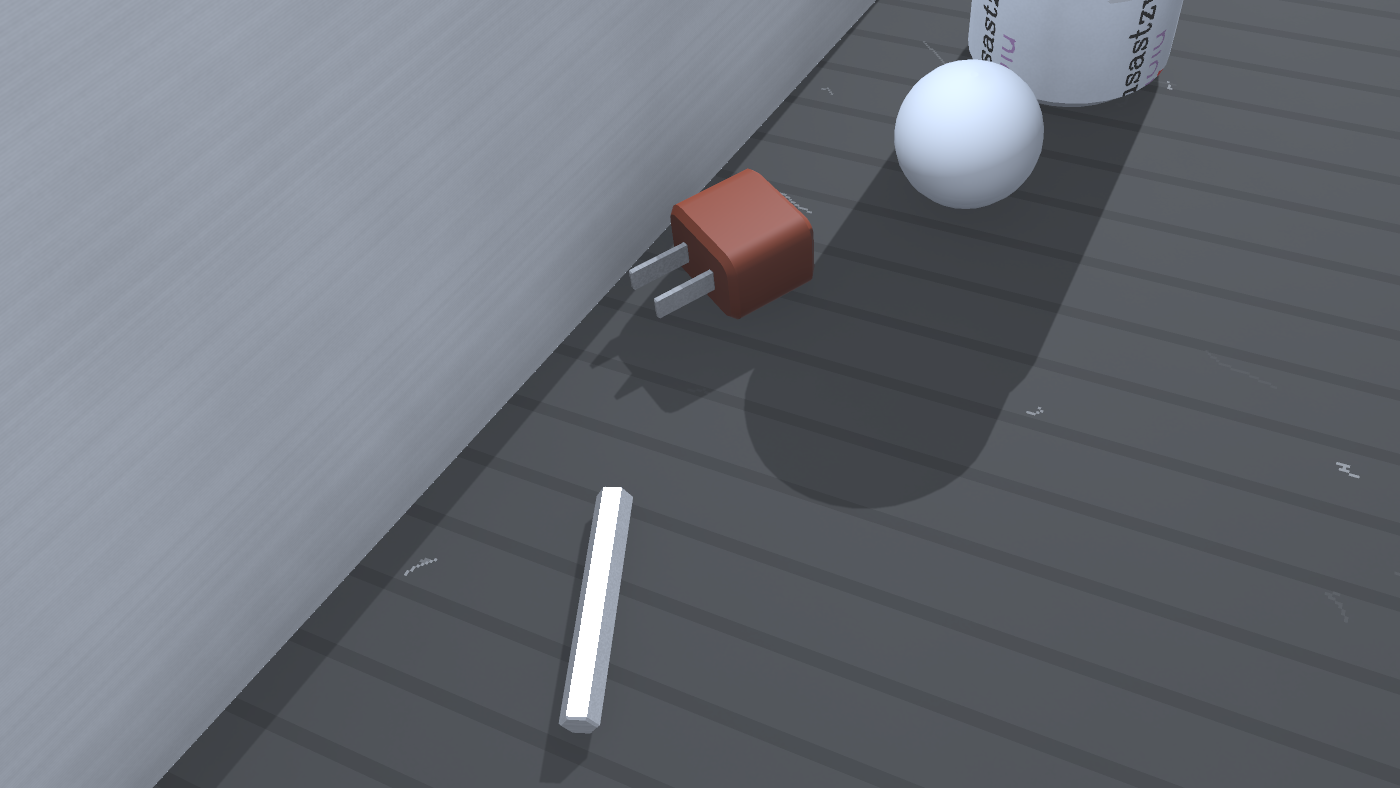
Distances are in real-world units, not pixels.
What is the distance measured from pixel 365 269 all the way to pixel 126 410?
0.056m

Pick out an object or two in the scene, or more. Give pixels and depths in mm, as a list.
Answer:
- ball (969, 134): 314 mm

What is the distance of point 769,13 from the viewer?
0.351 m

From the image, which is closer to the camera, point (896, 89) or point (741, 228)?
point (741, 228)

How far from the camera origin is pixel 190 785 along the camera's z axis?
10.09 inches

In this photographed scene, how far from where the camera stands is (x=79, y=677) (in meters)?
0.227

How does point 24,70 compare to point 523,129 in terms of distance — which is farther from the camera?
point 523,129

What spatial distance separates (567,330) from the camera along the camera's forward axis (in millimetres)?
325

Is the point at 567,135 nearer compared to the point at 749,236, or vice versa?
the point at 567,135

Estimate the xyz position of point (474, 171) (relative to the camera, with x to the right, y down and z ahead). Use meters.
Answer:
(-0.049, -0.049, 0.266)

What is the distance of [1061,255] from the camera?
32.9 centimetres

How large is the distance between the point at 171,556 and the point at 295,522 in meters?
0.031

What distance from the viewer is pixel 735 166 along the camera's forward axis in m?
0.363

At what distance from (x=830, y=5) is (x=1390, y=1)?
0.177m

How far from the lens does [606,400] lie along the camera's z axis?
0.311m

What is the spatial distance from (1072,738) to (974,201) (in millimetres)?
146

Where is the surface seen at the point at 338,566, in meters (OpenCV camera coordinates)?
(-0.083, 0.040, 0.281)

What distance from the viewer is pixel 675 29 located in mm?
312
